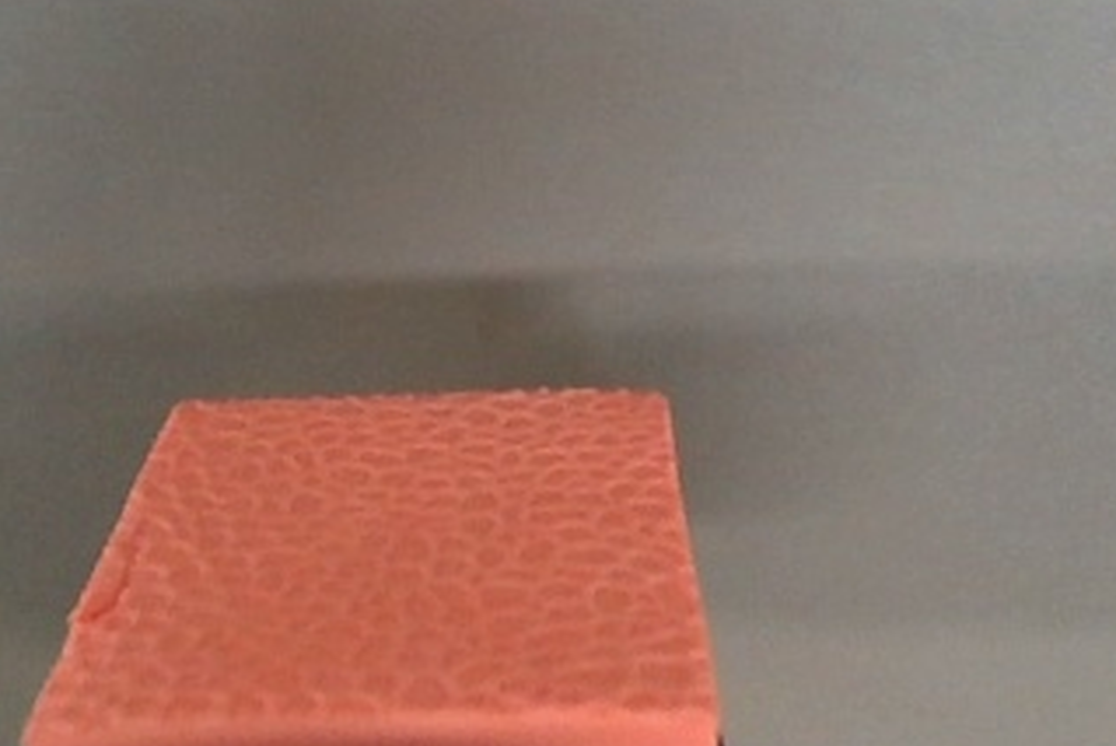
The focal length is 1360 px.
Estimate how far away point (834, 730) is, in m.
0.24
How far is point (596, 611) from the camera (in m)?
0.12
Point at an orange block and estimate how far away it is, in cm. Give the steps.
Location: (372, 737)
Edges: (29, 731), (715, 731)
Span in pixels = 715 - 29 = 686 px
Physical span ≈ 5.6 cm
Depth = focal length · physical span / span in pixels = 1360 · 5.6 / 686 = 11.1 cm
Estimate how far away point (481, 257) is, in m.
0.21
